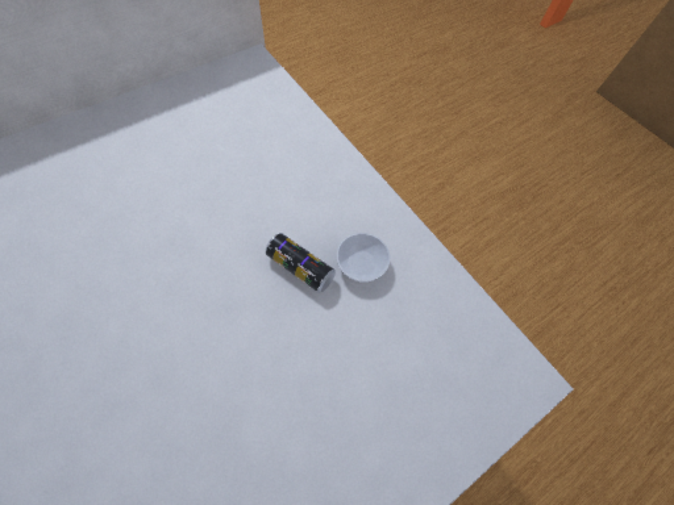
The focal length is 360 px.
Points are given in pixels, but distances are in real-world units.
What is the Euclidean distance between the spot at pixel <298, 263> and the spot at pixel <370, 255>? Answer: 15.3 centimetres
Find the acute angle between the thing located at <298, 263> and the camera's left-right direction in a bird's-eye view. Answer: 36°
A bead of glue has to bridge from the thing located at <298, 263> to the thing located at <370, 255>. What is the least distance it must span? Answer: 1.0 centimetres
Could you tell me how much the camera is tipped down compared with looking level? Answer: 63°
